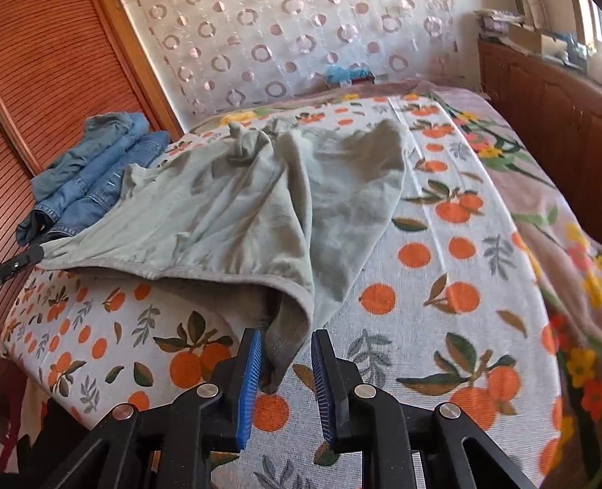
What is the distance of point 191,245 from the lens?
21.8 centimetres

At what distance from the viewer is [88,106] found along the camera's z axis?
794 mm

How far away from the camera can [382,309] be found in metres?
0.154

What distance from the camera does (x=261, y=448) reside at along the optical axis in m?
0.112

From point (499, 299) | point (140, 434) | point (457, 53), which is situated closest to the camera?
point (140, 434)

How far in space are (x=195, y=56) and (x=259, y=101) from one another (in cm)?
65.6

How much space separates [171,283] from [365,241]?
0.523 ft

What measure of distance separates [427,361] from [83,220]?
0.425 meters

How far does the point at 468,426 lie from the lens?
59mm

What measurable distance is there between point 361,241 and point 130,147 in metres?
0.423

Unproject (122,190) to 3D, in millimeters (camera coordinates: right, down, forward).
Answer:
(-261, -84, 349)

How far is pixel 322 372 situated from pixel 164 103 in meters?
2.512

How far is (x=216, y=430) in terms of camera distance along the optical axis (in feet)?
0.208

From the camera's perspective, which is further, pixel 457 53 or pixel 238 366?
pixel 457 53

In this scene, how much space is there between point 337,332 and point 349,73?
79.38 inches

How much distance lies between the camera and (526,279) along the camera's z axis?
13.8 centimetres

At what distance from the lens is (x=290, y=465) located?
10.3cm

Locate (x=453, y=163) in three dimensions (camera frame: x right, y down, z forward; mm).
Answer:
(148, -81, 237)

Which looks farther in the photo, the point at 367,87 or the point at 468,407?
the point at 367,87

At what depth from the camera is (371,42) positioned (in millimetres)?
1573

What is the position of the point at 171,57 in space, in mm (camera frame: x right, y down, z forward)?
(-996, -1529, 1717)

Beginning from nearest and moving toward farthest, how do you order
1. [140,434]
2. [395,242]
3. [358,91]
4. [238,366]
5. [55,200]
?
[140,434] < [238,366] < [395,242] < [55,200] < [358,91]
